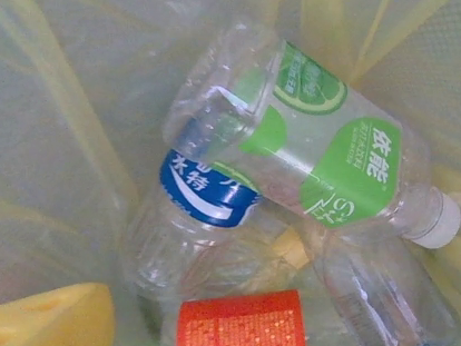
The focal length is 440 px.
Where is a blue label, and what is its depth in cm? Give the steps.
Location: (198, 189)
Opposite edges: (160, 172), (245, 214)
Size in the image = √((245 - 160)² + (214 - 172)²) = 95 px
True size ≈ 5.6 cm
Depth = focal length · true size / size in the image = 440 · 5.6 / 95 = 25.9 cm
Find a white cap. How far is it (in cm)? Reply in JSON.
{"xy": [442, 223], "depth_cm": 22.2}
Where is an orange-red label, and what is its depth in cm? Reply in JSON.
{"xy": [237, 340], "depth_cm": 25.3}
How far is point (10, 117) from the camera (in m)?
0.163
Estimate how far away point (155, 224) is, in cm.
26.2
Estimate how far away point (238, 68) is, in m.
0.176
